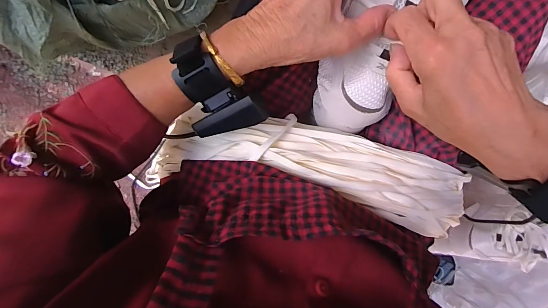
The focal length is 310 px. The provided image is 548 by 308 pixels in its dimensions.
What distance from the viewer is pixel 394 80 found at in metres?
0.259

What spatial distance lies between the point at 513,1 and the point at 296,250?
29.7 cm

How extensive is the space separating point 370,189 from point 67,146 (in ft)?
0.884

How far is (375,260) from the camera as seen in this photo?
24.4 cm

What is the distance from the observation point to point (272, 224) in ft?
0.773

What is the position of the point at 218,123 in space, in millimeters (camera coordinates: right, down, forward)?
(-52, -29, 295)

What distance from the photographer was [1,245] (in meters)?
0.198

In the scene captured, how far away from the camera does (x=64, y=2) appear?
1.622ft

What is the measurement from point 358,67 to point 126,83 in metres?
0.212

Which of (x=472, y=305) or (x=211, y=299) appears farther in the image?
(x=472, y=305)

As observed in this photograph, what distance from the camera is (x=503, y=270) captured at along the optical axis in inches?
27.49

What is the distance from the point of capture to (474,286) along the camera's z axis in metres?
0.719

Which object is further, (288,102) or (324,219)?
(288,102)

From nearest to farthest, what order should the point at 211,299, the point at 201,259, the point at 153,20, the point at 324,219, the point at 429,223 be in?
the point at 211,299 < the point at 201,259 < the point at 324,219 < the point at 429,223 < the point at 153,20

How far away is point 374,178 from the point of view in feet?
1.030

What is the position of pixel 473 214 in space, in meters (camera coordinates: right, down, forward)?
(0.397, 0.120, 0.594)

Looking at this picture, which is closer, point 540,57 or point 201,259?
point 201,259

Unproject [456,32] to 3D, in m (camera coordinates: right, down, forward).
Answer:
(0.123, -0.082, 0.203)

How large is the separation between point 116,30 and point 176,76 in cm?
42.3

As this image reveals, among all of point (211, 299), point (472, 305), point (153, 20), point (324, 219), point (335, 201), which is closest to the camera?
point (211, 299)

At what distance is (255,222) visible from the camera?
23.6 centimetres

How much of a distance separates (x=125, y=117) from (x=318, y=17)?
0.173 m

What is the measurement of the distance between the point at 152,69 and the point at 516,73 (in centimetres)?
27.4
